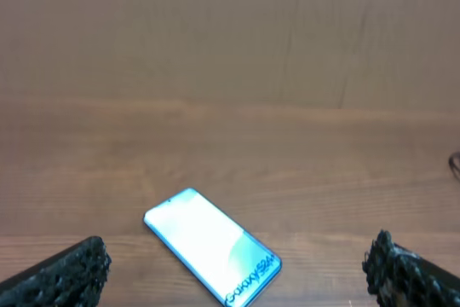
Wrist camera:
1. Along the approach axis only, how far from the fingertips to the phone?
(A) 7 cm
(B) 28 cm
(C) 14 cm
(C) 14 cm
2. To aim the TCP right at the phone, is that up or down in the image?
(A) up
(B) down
(B) down
